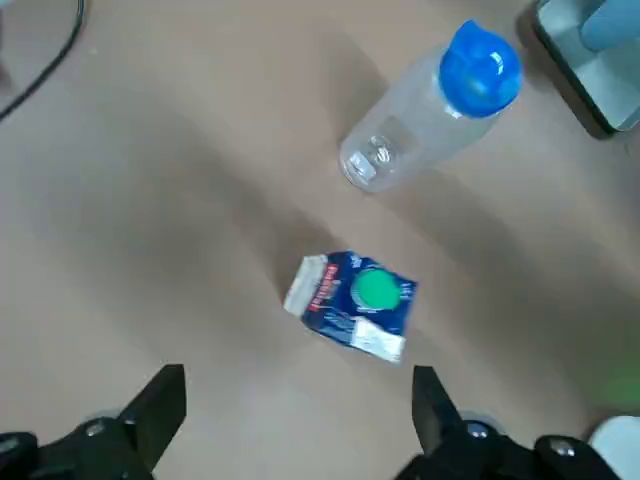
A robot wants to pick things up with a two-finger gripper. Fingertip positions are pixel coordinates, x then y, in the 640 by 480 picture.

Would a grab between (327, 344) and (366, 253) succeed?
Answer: Yes

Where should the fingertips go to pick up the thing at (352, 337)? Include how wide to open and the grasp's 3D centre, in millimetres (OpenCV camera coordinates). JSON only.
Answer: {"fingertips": [[346, 356], [389, 262]], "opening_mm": 89, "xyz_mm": [40, 54, 336]}

